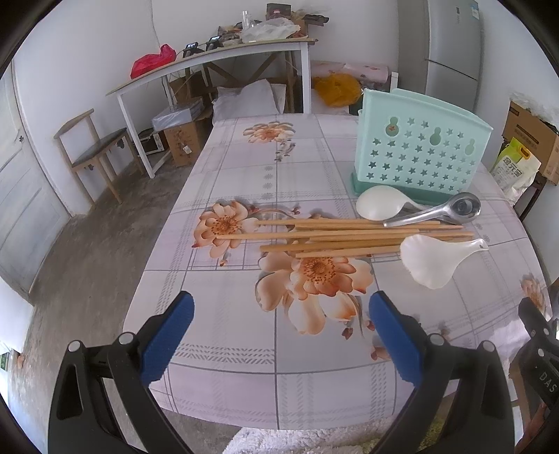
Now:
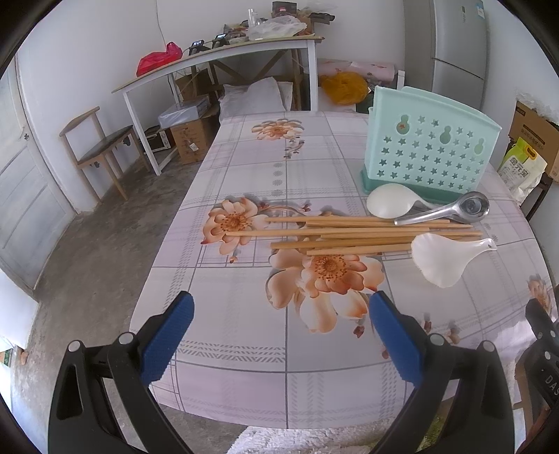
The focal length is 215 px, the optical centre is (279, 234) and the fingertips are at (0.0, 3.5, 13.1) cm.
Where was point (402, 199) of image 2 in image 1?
[391, 201]
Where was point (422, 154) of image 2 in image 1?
[412, 156]
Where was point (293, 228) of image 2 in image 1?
[283, 231]
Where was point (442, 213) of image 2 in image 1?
[432, 215]
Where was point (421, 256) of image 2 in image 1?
[410, 258]
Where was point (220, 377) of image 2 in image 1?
[211, 378]
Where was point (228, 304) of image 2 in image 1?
[218, 306]
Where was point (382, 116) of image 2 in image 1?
[371, 118]
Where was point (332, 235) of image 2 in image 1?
[321, 238]
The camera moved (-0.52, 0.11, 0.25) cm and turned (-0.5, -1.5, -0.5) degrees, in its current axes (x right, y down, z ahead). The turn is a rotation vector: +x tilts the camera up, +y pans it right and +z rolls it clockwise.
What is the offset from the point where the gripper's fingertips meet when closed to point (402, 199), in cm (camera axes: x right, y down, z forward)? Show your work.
Match in image 1: (391, 201)
Lens distortion: too large to triangulate
Depth by eye ≈ 22.0 cm
Right of the camera ≈ 14.3 cm
Down from the camera ≈ -4.2 cm
Offset = (right, down, depth) − fingertips = (14.3, -4.2, 22.0) − (0.0, 3.5, 13.1) = (14.3, -7.7, 8.9) cm
Between the fingers? no
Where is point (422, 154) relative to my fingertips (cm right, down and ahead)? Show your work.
Match in image 1: (412, 156)
Lens distortion: too large to triangulate
Depth by eye ≈ 20.6 cm
Right of the camera ≈ 17.4 cm
Down from the camera ≈ -9.8 cm
Offset = (right, down, depth) − fingertips = (17.4, -9.8, 20.6) − (0.0, 3.5, 13.1) = (17.4, -13.3, 7.5) cm
Between the fingers? no
